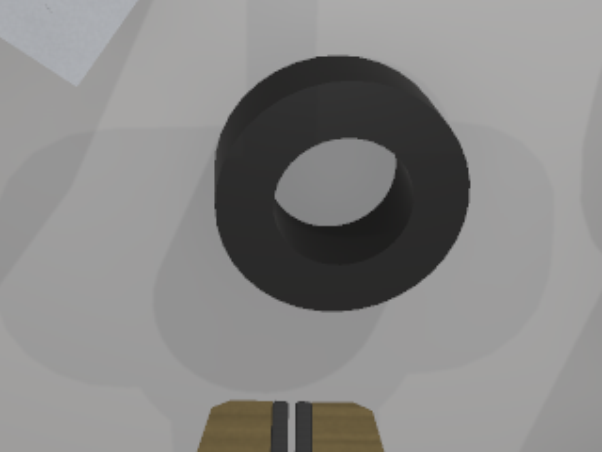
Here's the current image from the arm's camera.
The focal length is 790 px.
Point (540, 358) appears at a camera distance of 23 centimeters.
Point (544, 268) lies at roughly 22 centimeters from the camera.
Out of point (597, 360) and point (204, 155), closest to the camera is point (204, 155).
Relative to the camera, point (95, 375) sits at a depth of 22 centimeters.
